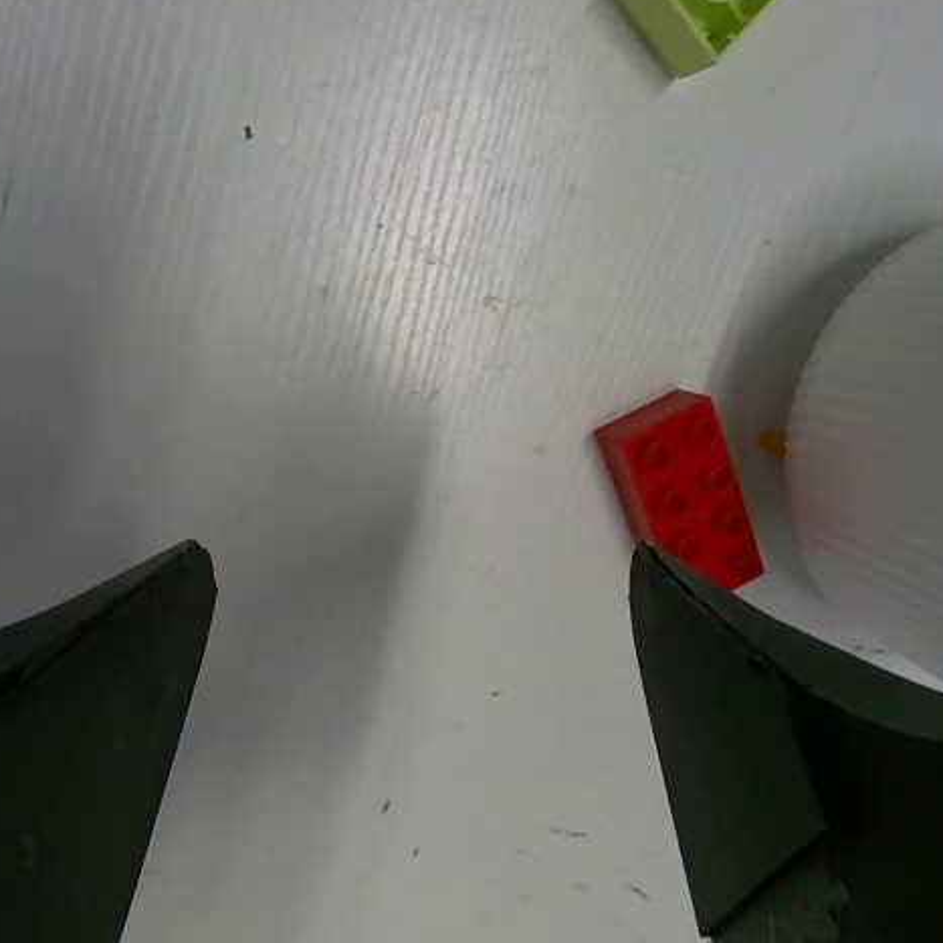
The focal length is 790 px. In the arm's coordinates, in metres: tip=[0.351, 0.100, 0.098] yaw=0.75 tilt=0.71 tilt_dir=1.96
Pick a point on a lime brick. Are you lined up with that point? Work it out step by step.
Lime brick: at (691, 15)
Going straight down, the gripper lands at: (346, 459)
Gap right in the image ~ 0.090 m
Gap up in the image ~ 0.120 m
Image right, in the arm's axes = (cos(yaw), sin(yaw)) = (cos(0.75), sin(0.75)) = (0.732, 0.682)
Image up, in the arm's axes = (-sin(yaw), cos(yaw)) = (-0.682, 0.732)
Move = gap right * image right + gap up * image up = 0.090 * (0.732, 0.682) + 0.120 * (-0.682, 0.732) = (-0.016, 0.149) m
Goal = tip + move = (0.351, 0.100) + (-0.016, 0.149) = (0.335, 0.249) m
Distance to move = sqrt((-0.016)**2 + 0.149**2) = 0.150 m
Lined up (within 0.02 m)? 0.150 >= 0.02, so no
